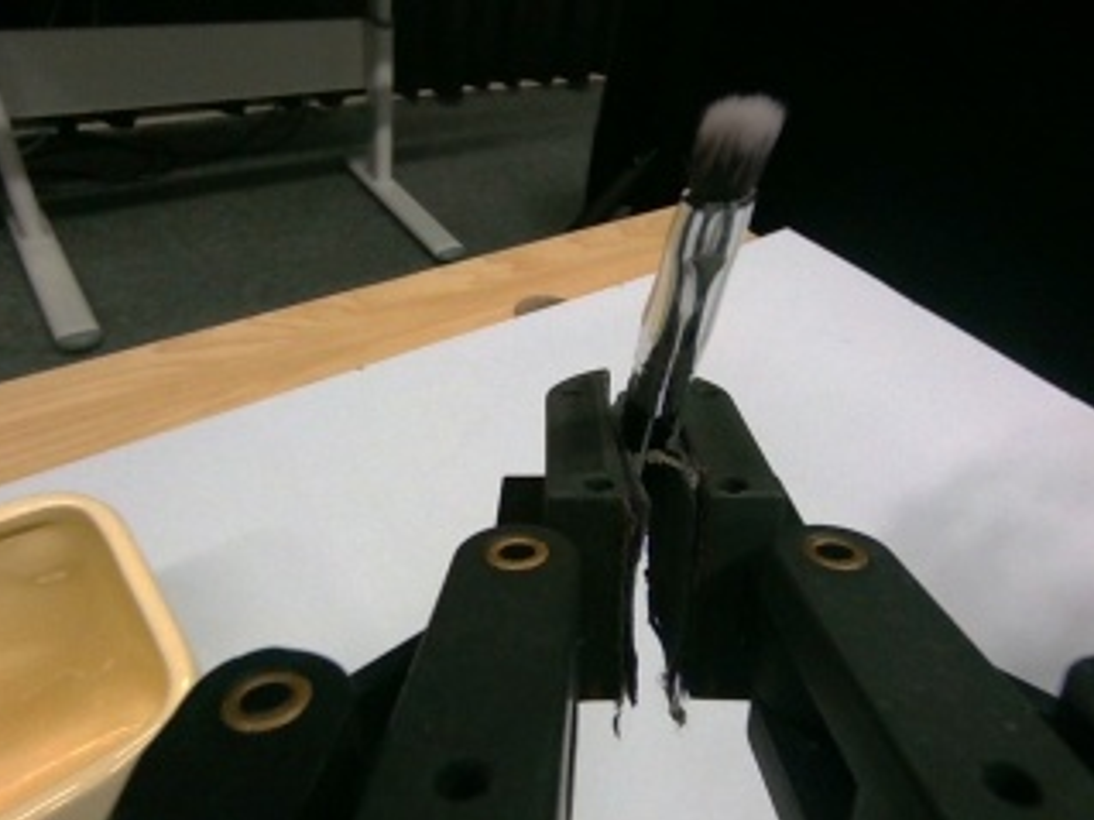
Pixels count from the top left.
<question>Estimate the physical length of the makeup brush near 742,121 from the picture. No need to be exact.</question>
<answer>4 cm</answer>
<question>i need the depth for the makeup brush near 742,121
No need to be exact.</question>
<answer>7 cm</answer>
